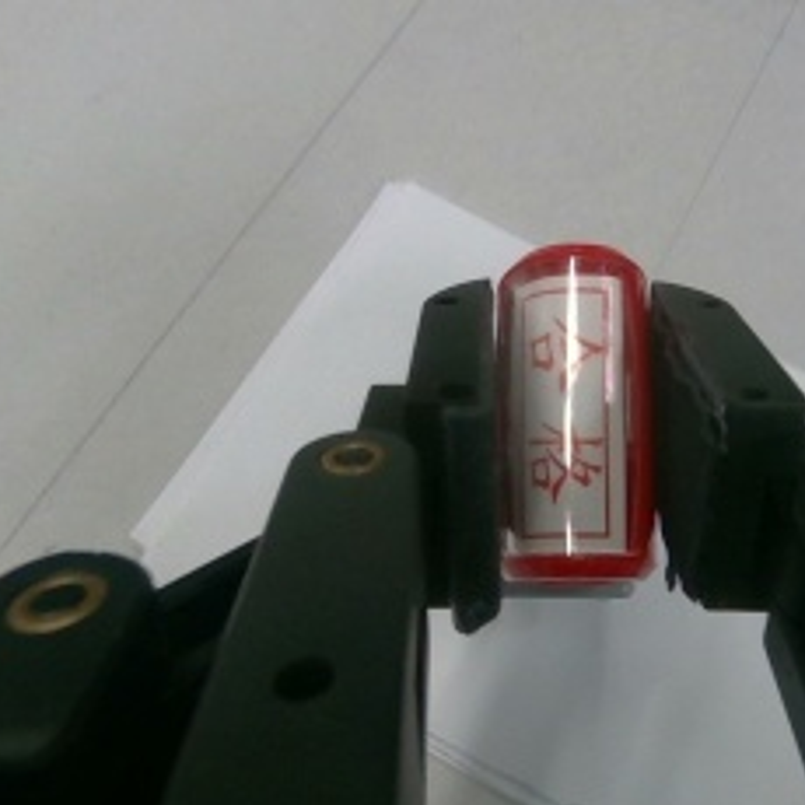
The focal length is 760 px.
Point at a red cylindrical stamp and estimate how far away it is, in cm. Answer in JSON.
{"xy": [572, 292], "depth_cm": 10.8}
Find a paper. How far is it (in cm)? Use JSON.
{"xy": [607, 708], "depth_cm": 14.8}
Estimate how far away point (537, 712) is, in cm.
14.7
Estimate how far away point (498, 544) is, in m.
0.09
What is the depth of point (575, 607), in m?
0.15
